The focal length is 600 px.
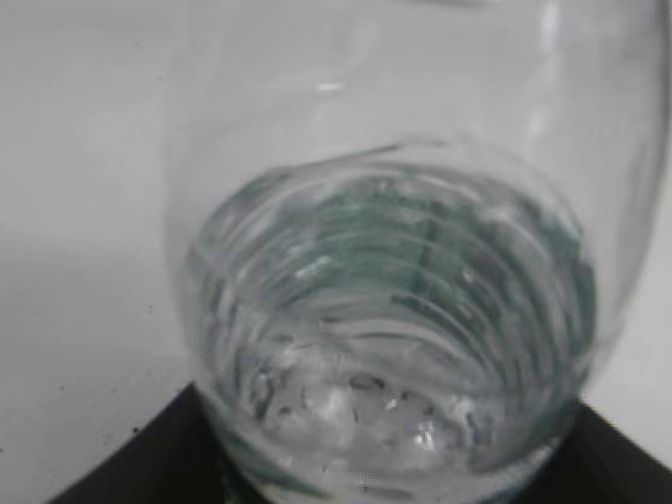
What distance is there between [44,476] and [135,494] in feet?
0.344

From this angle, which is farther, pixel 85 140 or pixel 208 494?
pixel 85 140

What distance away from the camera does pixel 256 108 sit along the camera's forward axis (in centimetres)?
28.7

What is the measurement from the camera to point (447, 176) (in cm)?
25.7

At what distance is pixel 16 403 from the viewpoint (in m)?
0.180

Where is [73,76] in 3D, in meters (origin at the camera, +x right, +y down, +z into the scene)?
(-0.126, -0.084, 0.296)

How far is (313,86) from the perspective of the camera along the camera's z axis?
302mm

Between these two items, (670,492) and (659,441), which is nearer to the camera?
(670,492)

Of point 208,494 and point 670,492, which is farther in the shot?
point 208,494

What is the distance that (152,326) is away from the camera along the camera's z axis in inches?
7.83

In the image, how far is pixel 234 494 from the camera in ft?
0.393

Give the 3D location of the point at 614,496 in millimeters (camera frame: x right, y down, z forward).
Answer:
(35, 30, 75)

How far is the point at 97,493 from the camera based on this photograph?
0.261 feet

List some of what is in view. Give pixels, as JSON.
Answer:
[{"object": "bottle", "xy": [408, 269]}]

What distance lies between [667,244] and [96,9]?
0.314 metres

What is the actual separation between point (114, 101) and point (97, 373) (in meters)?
0.146

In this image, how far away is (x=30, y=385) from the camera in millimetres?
184

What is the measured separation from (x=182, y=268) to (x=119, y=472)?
137 millimetres
